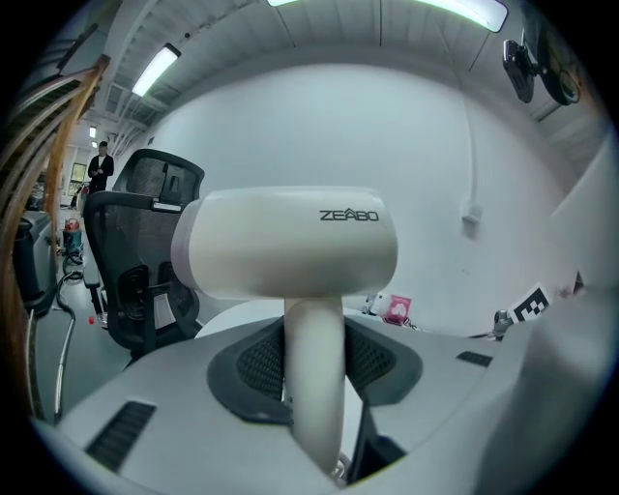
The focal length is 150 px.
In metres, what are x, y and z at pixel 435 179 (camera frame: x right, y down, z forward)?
(0.555, -0.296, 0.496)

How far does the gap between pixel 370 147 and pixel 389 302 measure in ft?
2.28

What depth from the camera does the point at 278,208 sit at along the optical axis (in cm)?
7.5

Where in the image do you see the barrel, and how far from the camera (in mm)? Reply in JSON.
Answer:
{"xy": [291, 243], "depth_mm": 71}

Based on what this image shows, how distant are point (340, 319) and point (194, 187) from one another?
2.121 ft

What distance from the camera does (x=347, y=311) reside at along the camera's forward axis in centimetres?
56.0

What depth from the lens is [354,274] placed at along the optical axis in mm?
76

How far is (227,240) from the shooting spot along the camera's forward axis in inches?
2.76

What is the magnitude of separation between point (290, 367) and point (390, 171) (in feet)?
2.37

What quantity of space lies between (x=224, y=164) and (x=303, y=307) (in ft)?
3.42

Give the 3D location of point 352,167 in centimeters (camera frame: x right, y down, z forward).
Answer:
(18.8, -35.1, 59.5)

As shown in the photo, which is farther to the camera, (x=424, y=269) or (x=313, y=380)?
(x=424, y=269)

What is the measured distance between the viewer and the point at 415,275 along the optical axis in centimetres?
53.6

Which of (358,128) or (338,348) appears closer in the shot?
(338,348)

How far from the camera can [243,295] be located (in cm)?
8.2

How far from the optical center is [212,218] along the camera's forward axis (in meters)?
0.07

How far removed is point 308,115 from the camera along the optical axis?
64.2 centimetres

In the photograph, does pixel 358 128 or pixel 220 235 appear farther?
pixel 358 128
